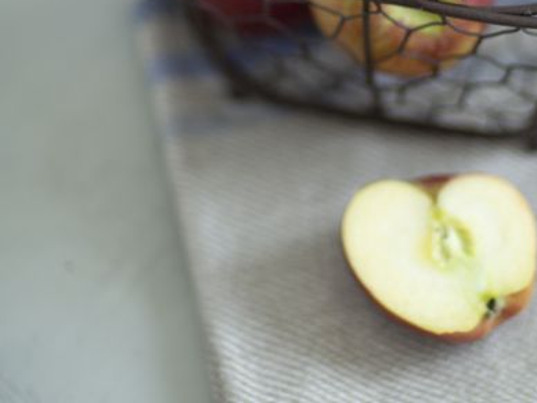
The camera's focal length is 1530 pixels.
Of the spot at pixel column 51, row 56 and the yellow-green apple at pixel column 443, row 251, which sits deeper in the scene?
The spot at pixel column 51, row 56
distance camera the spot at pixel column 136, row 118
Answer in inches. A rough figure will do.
25in
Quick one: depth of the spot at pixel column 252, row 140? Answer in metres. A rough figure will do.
0.62m
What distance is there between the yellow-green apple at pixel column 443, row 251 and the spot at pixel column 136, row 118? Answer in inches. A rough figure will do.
6in
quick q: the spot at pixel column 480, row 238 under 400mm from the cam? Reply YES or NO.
NO
